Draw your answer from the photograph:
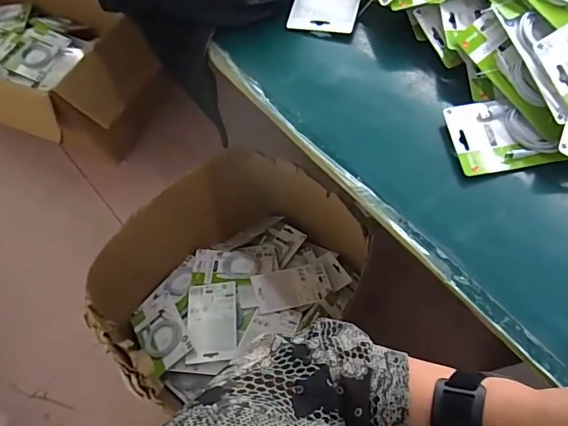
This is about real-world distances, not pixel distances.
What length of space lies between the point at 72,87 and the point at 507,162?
1.165m

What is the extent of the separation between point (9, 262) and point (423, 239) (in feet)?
4.496

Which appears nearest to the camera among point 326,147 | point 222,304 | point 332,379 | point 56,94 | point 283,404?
point 283,404

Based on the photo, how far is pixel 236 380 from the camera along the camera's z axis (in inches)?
12.01

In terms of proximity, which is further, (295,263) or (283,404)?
(295,263)

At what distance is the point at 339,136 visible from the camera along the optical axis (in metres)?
0.586

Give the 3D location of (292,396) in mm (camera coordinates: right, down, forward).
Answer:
(8, 126, 311)

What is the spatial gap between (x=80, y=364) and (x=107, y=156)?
25.36 inches

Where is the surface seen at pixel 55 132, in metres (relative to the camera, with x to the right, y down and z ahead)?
(-0.595, -0.215, 1.338)

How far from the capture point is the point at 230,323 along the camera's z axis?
1001 mm

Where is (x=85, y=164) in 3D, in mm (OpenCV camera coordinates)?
(-619, -153, 1591)

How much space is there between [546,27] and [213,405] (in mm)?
546

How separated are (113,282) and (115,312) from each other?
0.077 meters

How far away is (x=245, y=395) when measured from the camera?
295mm

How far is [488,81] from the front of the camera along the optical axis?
56.6cm

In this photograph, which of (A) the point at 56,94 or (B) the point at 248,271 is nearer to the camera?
(B) the point at 248,271

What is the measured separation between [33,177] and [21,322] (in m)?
0.468

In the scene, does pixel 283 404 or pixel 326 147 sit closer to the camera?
pixel 283 404

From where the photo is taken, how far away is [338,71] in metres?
0.638

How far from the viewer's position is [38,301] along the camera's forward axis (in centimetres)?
141.8

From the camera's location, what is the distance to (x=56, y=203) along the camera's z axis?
1.553 m

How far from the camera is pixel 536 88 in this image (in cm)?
50.5

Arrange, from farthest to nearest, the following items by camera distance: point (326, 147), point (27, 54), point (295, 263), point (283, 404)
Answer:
point (27, 54), point (295, 263), point (326, 147), point (283, 404)
